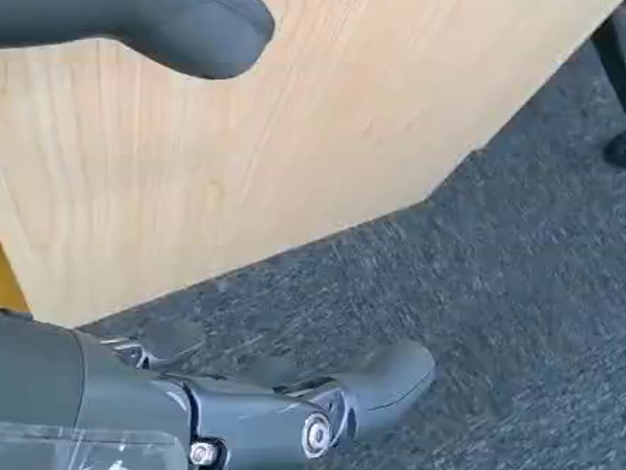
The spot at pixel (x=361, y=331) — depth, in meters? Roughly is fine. 0.92 m.
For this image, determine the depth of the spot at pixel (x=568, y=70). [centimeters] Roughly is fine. The spot at pixel (x=568, y=70) sits about 131 cm away.
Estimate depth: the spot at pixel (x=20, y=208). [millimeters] It's roughly 465 mm from the lens.
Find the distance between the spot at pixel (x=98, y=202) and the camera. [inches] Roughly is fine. Its depth is about 20 in.
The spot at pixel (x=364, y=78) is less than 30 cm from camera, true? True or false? false
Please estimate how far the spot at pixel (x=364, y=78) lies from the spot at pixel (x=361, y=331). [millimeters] I get 474 mm.
